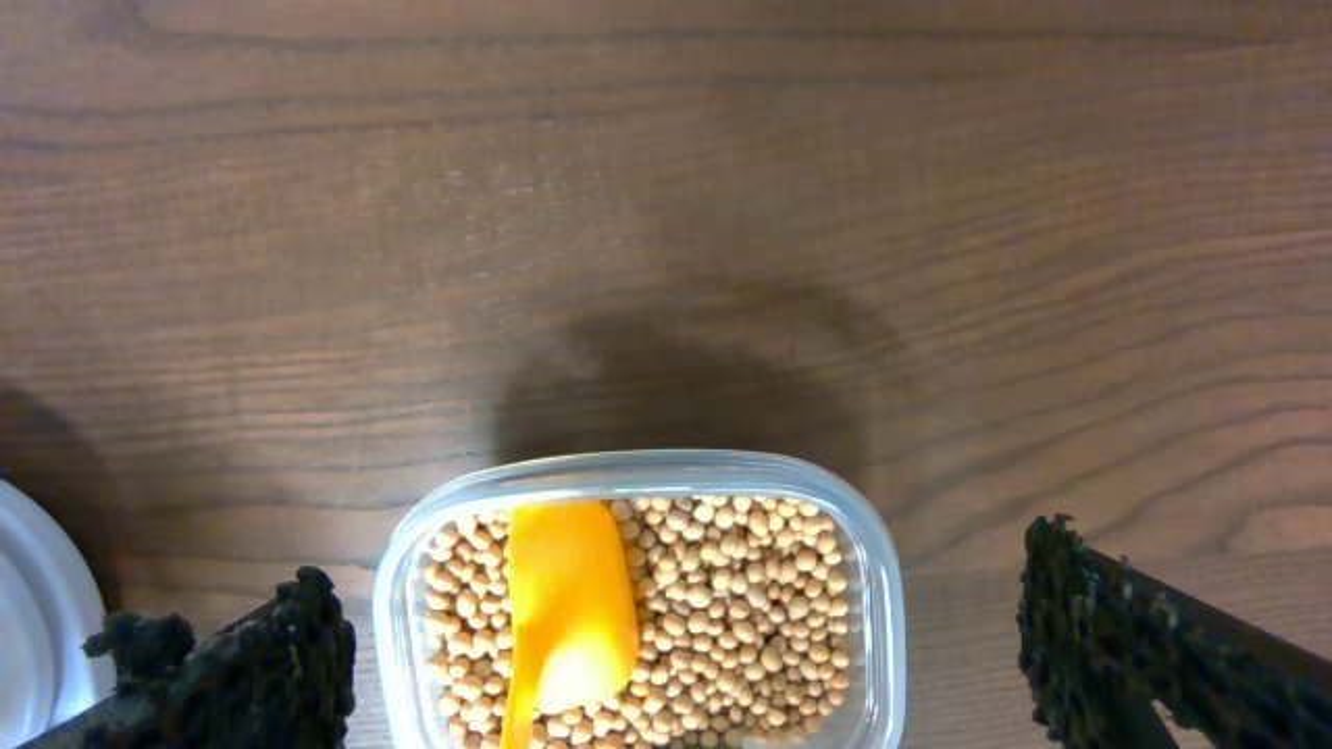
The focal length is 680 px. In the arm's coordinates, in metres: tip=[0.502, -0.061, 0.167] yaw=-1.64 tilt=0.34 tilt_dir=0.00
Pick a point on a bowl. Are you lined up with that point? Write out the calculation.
Bowl: at (594, 477)
Where the gripper would land: (670, 457)
Error right in the image: about -0.023 m
Error up in the image: about -0.006 m
Image right, in the arm's axes = (cos(yaw), sin(yaw)) = (cos(-1.64), sin(-1.64)) = (-0.069, -0.998)
Image up, in the arm's axes = (-sin(yaw), cos(yaw)) = (0.998, -0.069)
Move = error right * image right + error up * image up = -0.023 * (-0.069, -0.998) + (-0.006) * (0.998, -0.069) = (-0.004, 0.023) m
Target = tip + move = (0.502, -0.061) + (-0.004, 0.023) = (0.498, -0.038) m
Length of the move = sqrt((-0.004)^2 + 0.023^2) = 0.023 m
Lined up (within 0.02 m)? 0.023 >= 0.02, so no
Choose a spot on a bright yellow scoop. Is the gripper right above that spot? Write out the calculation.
Bright yellow scoop: at (571, 596)
Where the gripper would land: (670, 457)
Error right in the image: about -0.028 m
Error up in the image: about -0.038 m
Image right, in the arm's axes = (cos(yaw), sin(yaw)) = (cos(-1.64), sin(-1.64)) = (-0.069, -0.998)
Image up, in the arm's axes = (-sin(yaw), cos(yaw)) = (0.998, -0.069)
Move = error right * image right + error up * image up = -0.028 * (-0.069, -0.998) + (-0.038) * (0.998, -0.069) = (-0.036, 0.031) m
Target = tip + move = (0.502, -0.061) + (-0.036, 0.031) = (0.466, -0.030) m
Length of the move = sqrt((-0.036)^2 + 0.031^2) = 0.048 m
Lined up (within 0.02 m)? 0.048 >= 0.02, so no
